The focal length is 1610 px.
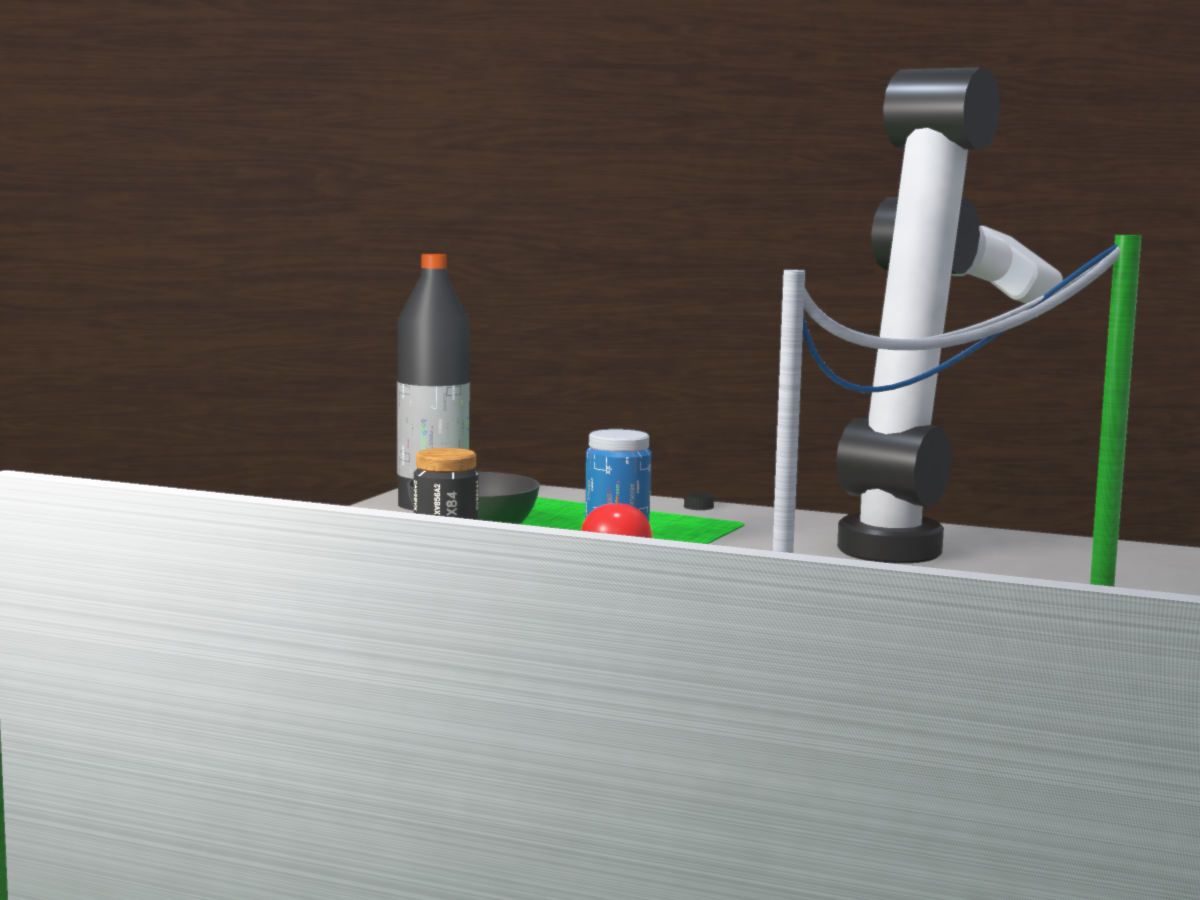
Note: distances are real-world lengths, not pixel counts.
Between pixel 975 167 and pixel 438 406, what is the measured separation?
9.540ft

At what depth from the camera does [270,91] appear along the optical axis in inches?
163.71

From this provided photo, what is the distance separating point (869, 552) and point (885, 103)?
1.623 ft

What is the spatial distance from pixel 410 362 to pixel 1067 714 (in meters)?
1.046

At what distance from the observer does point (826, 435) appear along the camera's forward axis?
14.924 feet

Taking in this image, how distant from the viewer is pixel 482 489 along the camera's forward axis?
1906 millimetres

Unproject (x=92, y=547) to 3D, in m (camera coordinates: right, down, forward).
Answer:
(-0.438, 0.084, 1.393)

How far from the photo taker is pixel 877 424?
1776 millimetres

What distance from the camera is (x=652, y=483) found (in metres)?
4.494

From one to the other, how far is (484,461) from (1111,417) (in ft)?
9.911

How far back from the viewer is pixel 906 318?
1762mm

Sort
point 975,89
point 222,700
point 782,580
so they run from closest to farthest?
point 782,580
point 222,700
point 975,89

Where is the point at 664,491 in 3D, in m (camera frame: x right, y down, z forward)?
(0.180, 0.116, 4.503)

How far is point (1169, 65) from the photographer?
452.0 centimetres

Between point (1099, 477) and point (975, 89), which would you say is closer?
point (1099, 477)

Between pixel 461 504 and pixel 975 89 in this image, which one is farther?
pixel 975 89

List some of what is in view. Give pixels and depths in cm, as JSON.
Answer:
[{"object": "bottle", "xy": [431, 371], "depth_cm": 194.8}]

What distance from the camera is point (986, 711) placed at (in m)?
1.133
